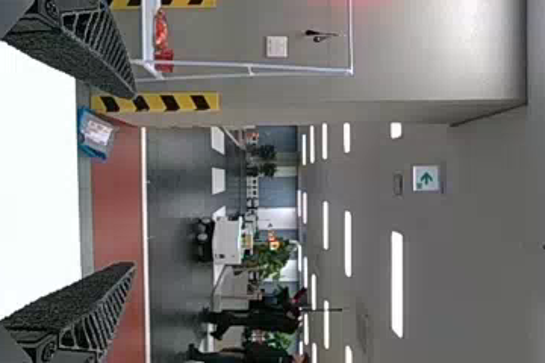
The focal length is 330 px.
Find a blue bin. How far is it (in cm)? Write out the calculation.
Location: (96, 135)
Edges: (96, 115), (96, 158)
Size in pixels = 158 − 115 = 43 px
Real size ≈ 25.3 cm
Distance from the camera = focal length × real size / size in pixels = 330 × 25.3 / 43 = 194.2 cm
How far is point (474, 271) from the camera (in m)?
2.520
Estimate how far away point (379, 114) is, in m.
2.369
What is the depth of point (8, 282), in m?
0.369
